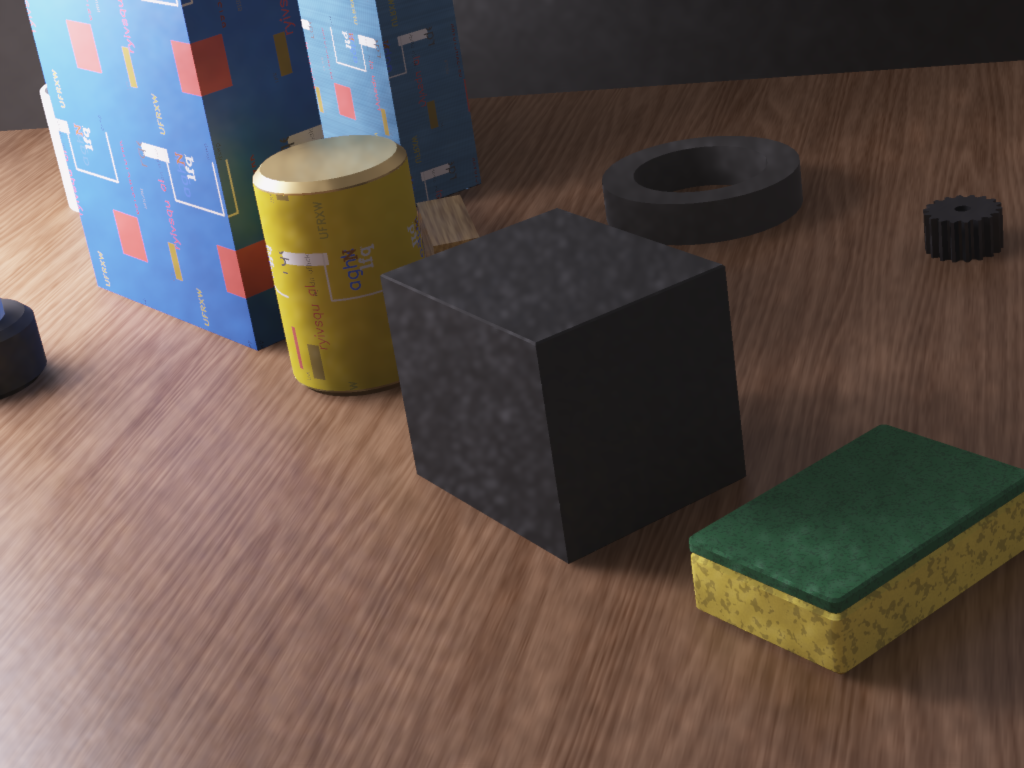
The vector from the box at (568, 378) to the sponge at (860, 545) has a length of 12.6 centimetres.
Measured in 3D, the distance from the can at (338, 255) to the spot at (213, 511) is 13.6 centimetres.
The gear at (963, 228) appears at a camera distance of 92.8 centimetres.
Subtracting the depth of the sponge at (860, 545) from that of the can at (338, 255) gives 21.3 centimetres.
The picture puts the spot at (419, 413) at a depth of 78.4 centimetres.
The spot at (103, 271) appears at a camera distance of 106.9 centimetres.
